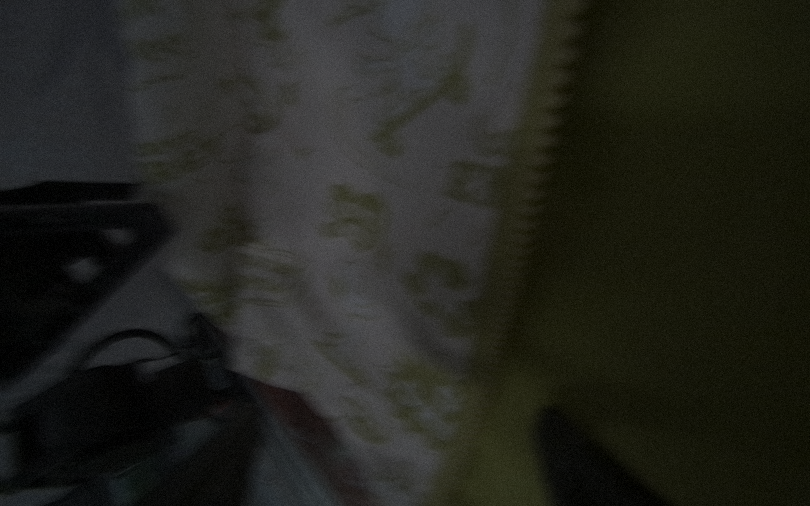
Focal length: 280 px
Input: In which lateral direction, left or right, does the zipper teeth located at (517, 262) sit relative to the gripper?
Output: Right for the zipper teeth located at (517, 262).
